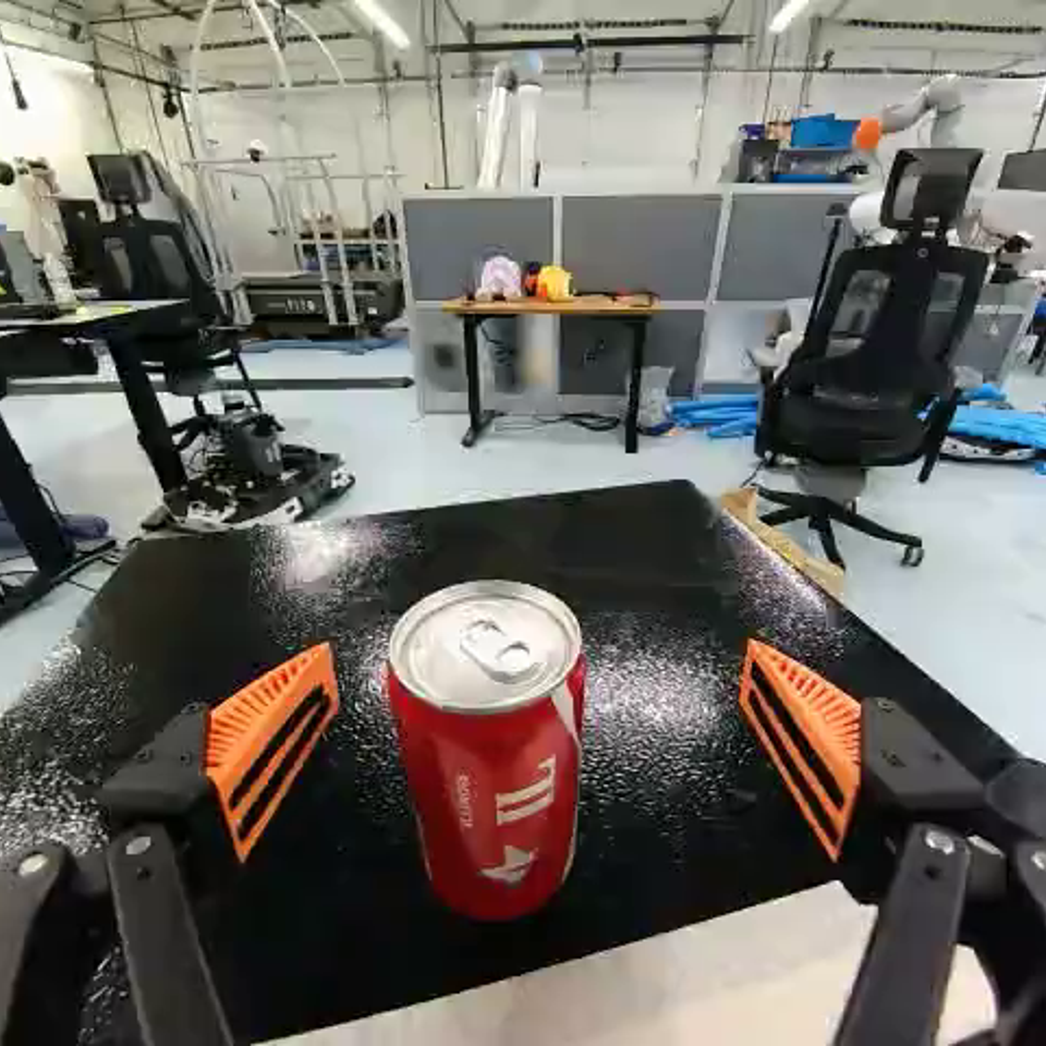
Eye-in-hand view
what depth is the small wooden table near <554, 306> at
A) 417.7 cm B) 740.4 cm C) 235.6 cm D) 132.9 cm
C)

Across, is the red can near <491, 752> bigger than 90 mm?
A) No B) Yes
A)

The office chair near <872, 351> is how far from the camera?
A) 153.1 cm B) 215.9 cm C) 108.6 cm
A)

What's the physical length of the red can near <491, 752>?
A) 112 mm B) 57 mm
A)

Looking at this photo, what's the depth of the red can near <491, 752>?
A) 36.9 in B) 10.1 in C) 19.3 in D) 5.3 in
D)

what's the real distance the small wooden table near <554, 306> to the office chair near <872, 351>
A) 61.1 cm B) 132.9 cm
B)

